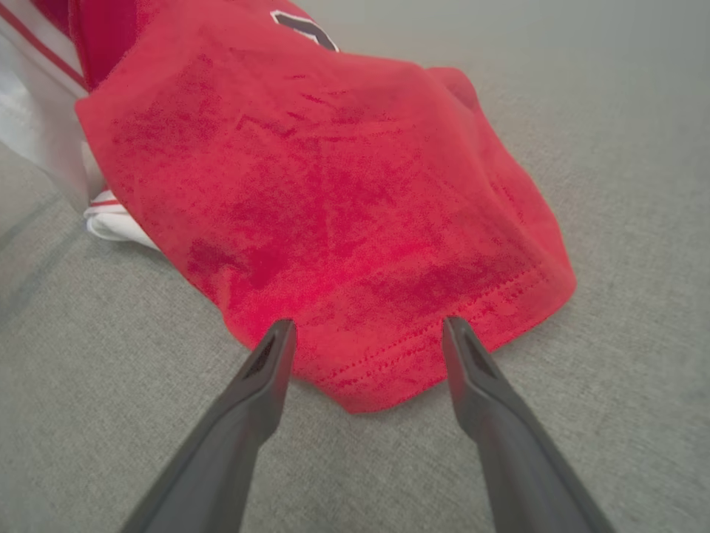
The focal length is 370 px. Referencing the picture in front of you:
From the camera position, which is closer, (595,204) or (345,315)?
(345,315)

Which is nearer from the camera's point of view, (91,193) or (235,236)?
(235,236)

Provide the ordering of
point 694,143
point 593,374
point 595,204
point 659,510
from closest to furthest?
point 659,510, point 593,374, point 595,204, point 694,143

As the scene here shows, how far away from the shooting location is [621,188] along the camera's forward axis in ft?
0.561

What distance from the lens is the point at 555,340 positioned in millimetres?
127

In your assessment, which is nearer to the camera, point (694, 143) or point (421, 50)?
point (694, 143)

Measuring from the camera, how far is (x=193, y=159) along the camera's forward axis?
0.135 metres

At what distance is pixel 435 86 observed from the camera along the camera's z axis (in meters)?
0.139

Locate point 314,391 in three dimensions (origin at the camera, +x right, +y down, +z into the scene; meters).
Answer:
(-0.015, 0.048, 0.136)

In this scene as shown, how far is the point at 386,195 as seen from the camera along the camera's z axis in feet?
0.431

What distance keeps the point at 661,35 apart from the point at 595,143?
0.455m

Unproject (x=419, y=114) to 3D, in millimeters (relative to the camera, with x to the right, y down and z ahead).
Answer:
(23, -54, 135)

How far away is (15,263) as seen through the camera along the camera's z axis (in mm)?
244

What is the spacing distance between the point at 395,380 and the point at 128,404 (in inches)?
4.63

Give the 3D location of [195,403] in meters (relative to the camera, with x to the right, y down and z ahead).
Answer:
(-0.065, 0.055, 0.146)

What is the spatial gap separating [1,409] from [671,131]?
375mm

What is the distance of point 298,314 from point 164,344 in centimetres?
8.0

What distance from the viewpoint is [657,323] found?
0.124 metres

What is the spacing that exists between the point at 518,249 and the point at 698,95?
0.219 meters

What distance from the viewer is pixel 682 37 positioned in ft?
1.513

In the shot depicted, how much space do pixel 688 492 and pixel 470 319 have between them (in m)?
0.077

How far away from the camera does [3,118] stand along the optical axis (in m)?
0.155

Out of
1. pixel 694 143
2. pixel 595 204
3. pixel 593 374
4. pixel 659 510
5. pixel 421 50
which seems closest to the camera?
pixel 659 510
